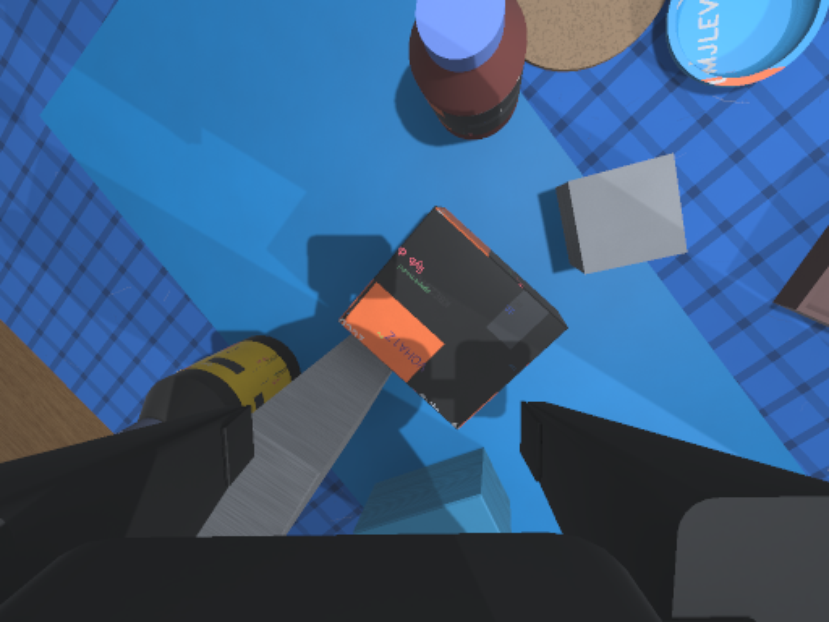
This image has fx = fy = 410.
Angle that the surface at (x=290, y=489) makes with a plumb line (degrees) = 90
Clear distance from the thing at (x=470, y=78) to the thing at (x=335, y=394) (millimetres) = 134
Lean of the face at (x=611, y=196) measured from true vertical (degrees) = 90
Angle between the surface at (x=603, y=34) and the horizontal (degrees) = 0
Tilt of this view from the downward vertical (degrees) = 17
